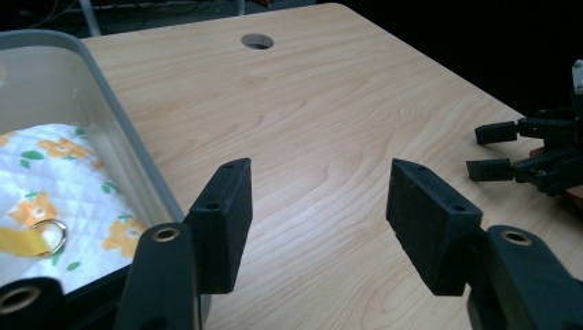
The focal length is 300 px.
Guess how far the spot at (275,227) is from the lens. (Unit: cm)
25.0 cm
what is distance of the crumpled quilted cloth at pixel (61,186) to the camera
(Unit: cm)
20.1 cm
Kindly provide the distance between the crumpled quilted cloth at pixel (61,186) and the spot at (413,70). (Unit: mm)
464 mm
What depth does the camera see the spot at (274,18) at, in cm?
50.8 cm
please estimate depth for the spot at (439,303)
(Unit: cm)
22.9 cm
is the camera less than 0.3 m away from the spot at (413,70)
No
